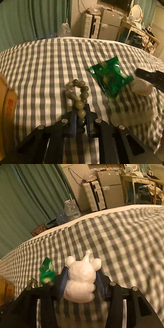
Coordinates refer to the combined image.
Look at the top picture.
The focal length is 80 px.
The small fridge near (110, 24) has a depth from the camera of 108.8 centimeters.
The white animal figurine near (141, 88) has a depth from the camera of 12.6 centimeters.
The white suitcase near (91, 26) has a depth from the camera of 112.3 centimeters.
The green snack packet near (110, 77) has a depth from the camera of 15.1 centimeters.
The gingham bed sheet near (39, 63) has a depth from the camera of 17.4 centimeters.
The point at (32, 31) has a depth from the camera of 121.1 centimeters.
